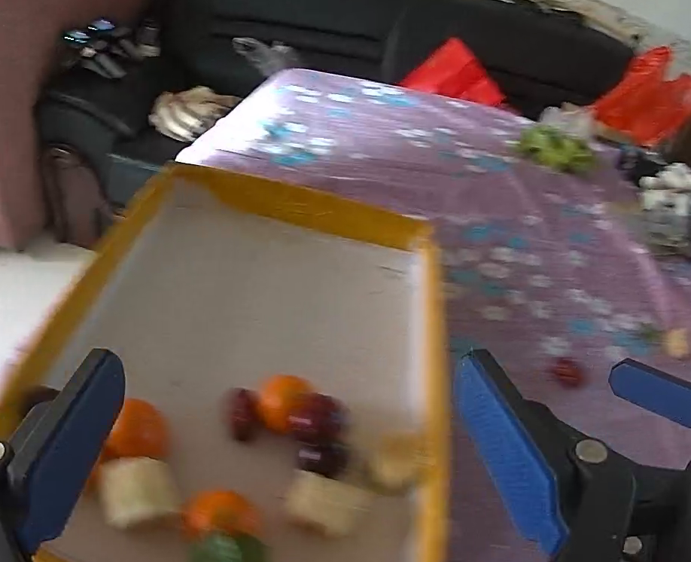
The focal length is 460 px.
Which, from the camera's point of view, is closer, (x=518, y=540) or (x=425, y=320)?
(x=518, y=540)

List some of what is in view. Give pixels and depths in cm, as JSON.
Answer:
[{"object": "yellow-rimmed tray", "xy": [294, 203], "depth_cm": 37.4}, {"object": "bench", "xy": [558, 248], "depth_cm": 45.2}]

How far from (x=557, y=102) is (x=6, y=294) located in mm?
1881

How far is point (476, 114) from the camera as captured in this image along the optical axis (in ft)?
2.21

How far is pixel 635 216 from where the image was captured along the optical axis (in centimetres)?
52.8

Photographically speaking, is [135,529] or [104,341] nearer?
[135,529]

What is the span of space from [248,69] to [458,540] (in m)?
1.37

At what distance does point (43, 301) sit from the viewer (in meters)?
1.14

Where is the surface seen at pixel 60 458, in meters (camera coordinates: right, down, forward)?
(-0.054, 0.037, 0.073)

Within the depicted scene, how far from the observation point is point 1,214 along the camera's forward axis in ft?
3.55

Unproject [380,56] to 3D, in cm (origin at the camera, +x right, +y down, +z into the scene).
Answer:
(12.6, -71.0, 136.0)

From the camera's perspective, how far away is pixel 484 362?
0.362ft

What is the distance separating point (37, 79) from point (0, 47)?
18.1 centimetres

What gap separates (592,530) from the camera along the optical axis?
0.195 feet

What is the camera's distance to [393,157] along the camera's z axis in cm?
53.5

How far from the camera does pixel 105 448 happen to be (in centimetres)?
19.7

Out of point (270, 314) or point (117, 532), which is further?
point (270, 314)

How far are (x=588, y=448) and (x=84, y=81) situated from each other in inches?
53.72
